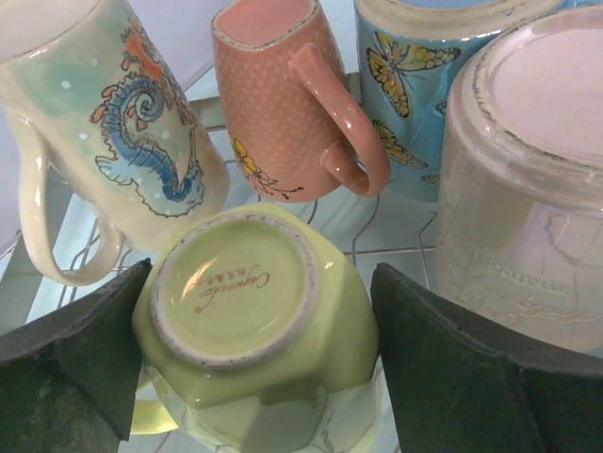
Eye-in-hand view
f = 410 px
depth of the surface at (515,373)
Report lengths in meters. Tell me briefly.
Roughly 0.067 m.
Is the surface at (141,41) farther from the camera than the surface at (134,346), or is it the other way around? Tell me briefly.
The surface at (141,41) is farther.
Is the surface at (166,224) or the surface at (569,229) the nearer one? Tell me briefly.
Pretty sure it's the surface at (569,229).
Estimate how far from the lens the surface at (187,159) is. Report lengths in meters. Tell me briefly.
0.228 m, roughly.
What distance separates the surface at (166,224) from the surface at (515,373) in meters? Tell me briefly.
That's roughly 0.210 m.
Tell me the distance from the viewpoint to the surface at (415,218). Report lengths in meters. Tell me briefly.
That's 0.244 m.
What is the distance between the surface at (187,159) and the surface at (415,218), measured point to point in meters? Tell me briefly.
Straight line: 0.137 m.
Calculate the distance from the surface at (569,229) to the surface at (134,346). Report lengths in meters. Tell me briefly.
About 0.129 m apart.
